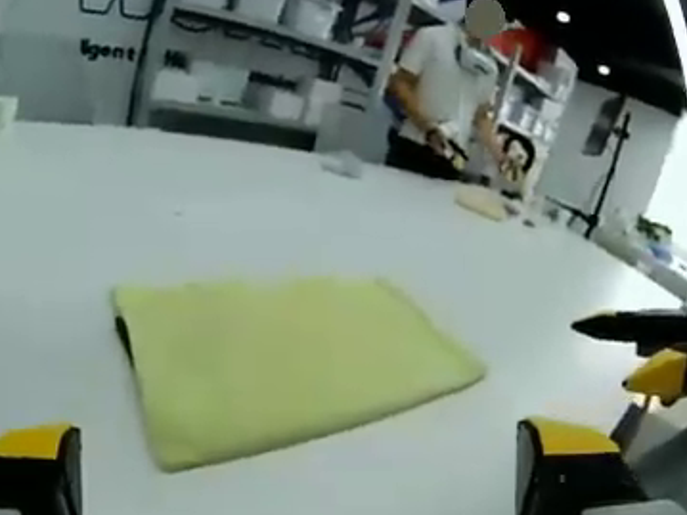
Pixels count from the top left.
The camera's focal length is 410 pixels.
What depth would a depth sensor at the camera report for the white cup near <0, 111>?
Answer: approximately 62.1 cm
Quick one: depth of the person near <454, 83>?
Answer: approximately 160.3 cm
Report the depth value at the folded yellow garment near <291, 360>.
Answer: approximately 36.9 cm
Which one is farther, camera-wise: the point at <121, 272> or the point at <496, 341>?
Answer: the point at <496, 341>
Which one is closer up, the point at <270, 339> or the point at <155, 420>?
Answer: the point at <155, 420>
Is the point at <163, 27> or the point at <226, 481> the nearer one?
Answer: the point at <226, 481>
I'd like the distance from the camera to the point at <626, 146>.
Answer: approximately 468.8 cm
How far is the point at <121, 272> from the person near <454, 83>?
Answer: approximately 160.5 cm
